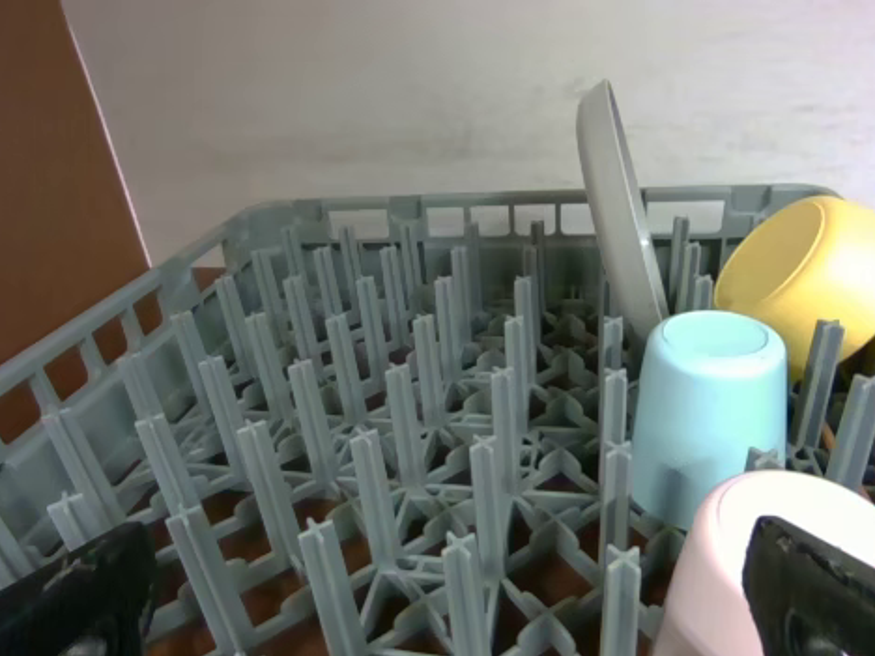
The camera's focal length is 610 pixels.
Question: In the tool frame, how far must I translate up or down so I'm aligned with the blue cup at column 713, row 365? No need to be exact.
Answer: Shift 52 millimeters down.

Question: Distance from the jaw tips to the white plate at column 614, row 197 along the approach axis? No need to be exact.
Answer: 244 millimeters.

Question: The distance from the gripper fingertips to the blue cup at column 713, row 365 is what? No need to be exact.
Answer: 198 millimeters from the fingertips.

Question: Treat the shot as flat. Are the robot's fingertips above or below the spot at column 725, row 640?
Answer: In the shot, the robot's fingertips are above the spot at column 725, row 640.

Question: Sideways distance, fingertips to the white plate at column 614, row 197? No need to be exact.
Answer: Maybe 82 millimeters to the right.

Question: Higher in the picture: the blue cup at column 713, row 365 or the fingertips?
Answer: The blue cup at column 713, row 365 is higher in the picture.

